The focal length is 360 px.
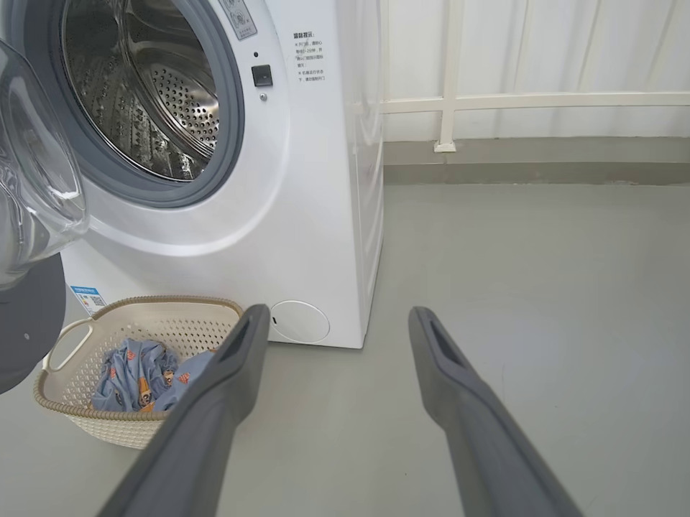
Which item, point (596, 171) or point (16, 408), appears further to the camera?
point (596, 171)

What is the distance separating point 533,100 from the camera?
1080 millimetres

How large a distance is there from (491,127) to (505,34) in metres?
0.296

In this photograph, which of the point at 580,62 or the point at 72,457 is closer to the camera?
the point at 72,457

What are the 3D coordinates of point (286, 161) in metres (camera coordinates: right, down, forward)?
(-0.072, -0.119, 0.431)

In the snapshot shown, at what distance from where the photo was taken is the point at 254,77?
1.287 ft

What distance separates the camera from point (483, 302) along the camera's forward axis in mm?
715

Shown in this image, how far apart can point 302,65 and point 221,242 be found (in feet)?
0.937

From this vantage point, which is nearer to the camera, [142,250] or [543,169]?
[142,250]

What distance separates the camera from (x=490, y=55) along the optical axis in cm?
106.6

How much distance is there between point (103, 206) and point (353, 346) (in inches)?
18.28

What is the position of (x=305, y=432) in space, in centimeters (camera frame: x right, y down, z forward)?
(-5.8, 25.7, 52.5)

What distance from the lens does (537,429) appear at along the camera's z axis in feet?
1.638

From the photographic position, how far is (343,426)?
52.8cm

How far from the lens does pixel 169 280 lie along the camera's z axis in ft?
1.956

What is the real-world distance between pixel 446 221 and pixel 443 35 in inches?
21.80

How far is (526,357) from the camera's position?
600 millimetres
